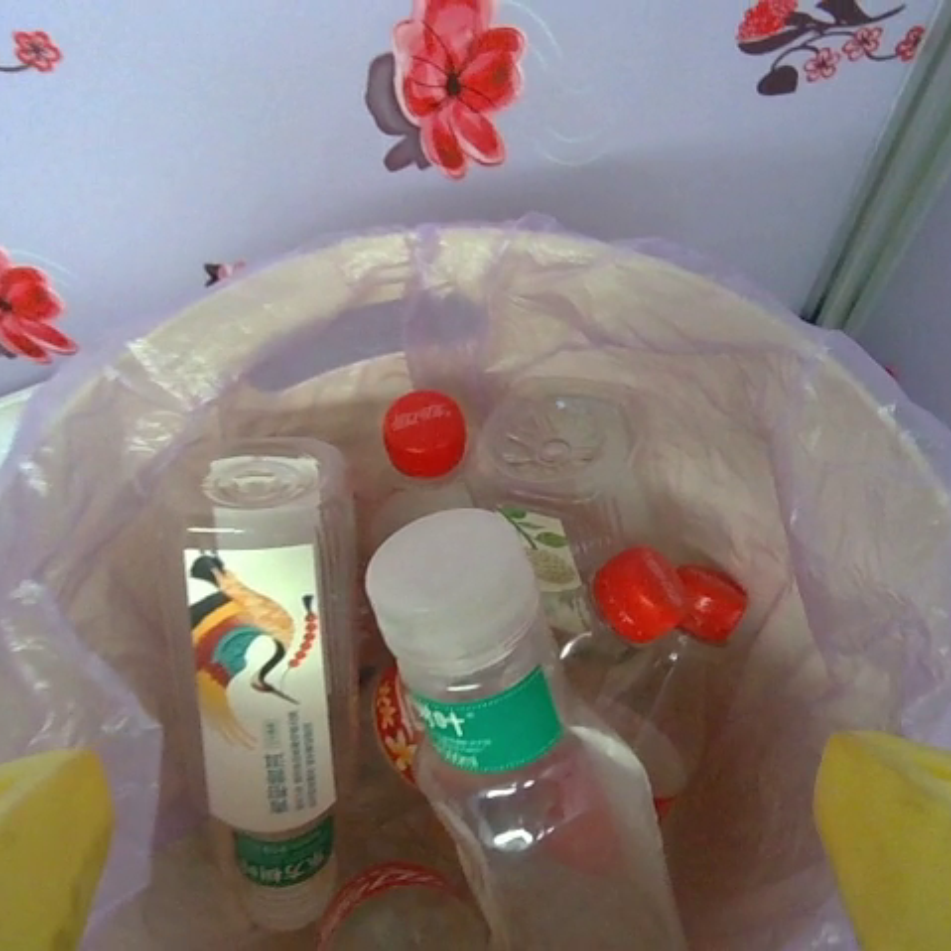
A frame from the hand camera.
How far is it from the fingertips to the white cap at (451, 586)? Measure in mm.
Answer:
87 millimetres
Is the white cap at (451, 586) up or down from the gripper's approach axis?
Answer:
down
